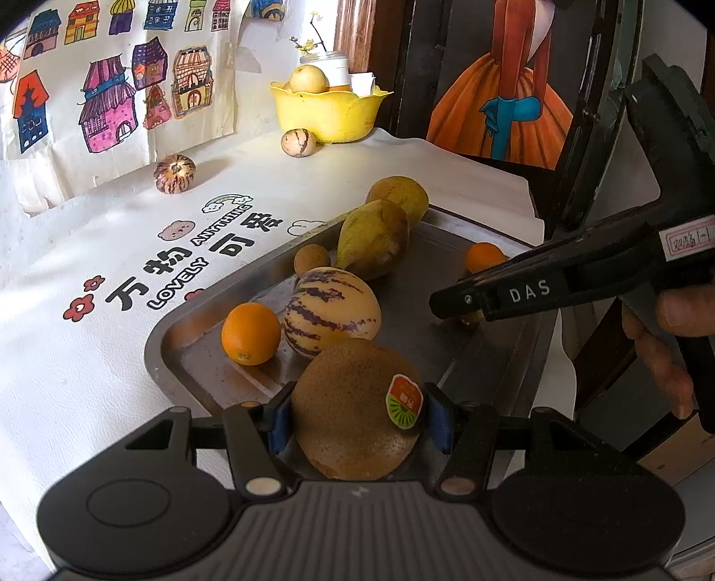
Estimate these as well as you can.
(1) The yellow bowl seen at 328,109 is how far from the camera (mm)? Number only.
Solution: 443
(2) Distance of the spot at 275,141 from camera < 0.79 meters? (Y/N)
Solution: Y
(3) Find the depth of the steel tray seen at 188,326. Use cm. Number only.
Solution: 19
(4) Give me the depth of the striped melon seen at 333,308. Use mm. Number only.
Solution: 161
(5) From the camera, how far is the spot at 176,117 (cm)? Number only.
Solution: 34
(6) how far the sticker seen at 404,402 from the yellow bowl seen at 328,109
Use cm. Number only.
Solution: 48
